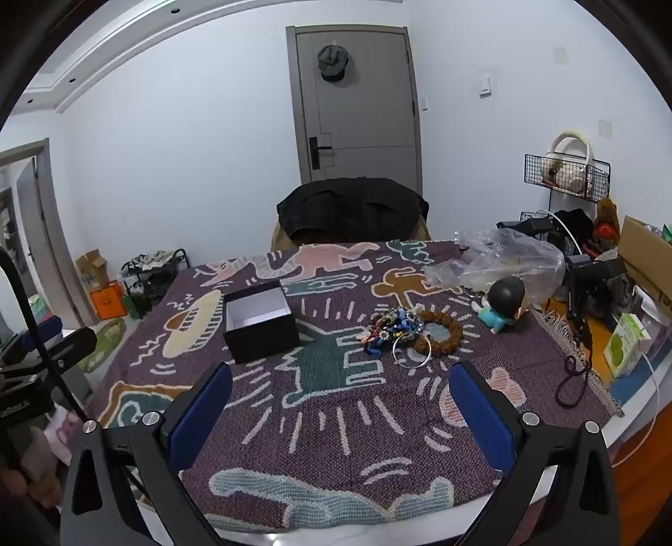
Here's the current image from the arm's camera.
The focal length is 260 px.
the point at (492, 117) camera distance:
0.80m
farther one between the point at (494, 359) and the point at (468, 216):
The point at (468, 216)
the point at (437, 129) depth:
1.31m
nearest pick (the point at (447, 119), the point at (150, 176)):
The point at (447, 119)
